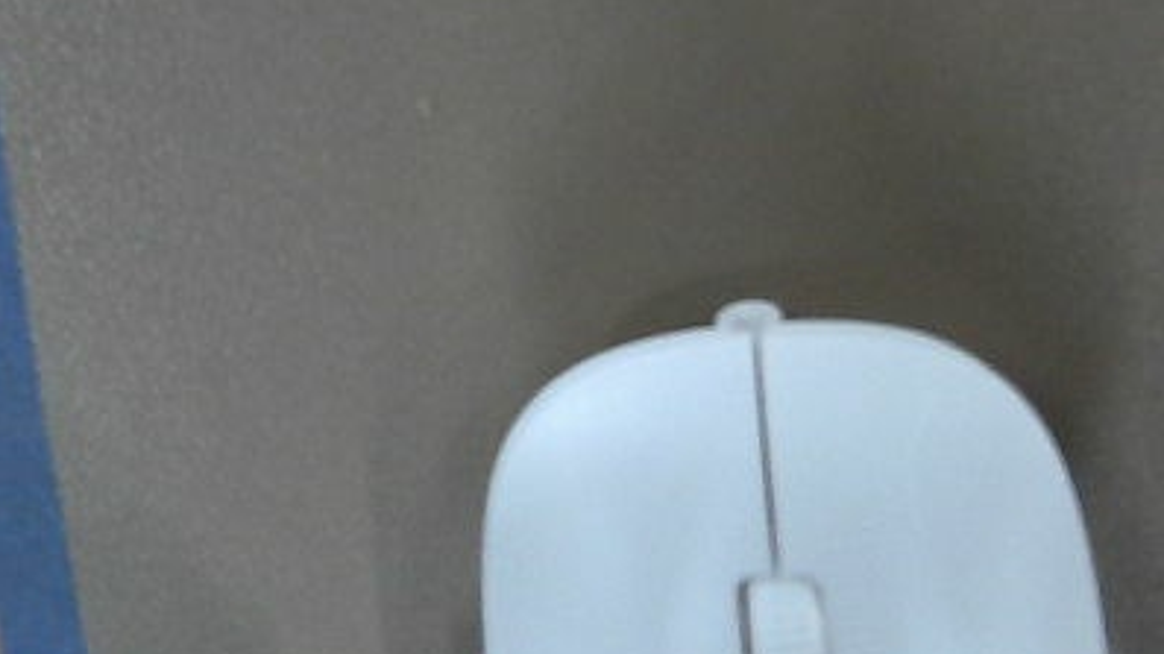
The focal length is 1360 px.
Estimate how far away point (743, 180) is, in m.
0.14
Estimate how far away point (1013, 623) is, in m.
0.13
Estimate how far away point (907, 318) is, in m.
0.14
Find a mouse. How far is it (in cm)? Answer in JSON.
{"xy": [790, 593], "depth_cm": 12.7}
